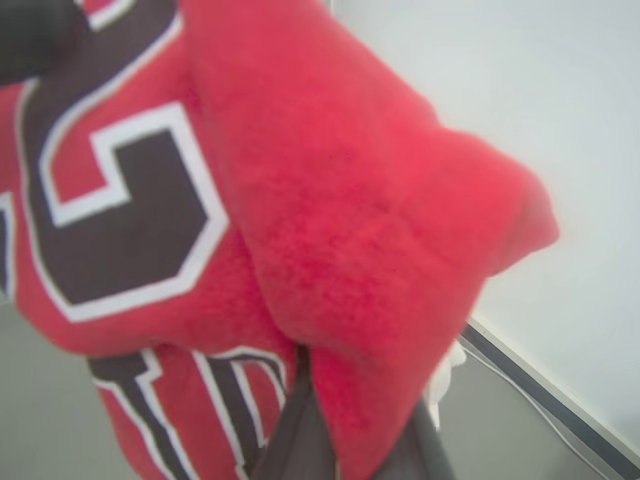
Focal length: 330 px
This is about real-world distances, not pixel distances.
### How far from the spot at pixel (543, 345) is the spot at pixel (638, 435)? Use a full sentence.
The estimated distance from the spot at pixel (543, 345) to the spot at pixel (638, 435) is 0.213 m.

### What is the distance between the camera and the spot at pixel (638, 435)? Answer in a sentence.
The distance between the camera and the spot at pixel (638, 435) comes out to 0.489 m.

### Taking the spot at pixel (517, 48) as the reference, how far behind it is the spot at pixel (543, 345) in depth? Use a full sentence.
The spot at pixel (543, 345) is farther from the camera than the spot at pixel (517, 48) by 0.084 m.

### Depth estimate for the spot at pixel (565, 61), please. Use a full sentence.
From the viewpoint of this photo, the spot at pixel (565, 61) is 0.469 m away.

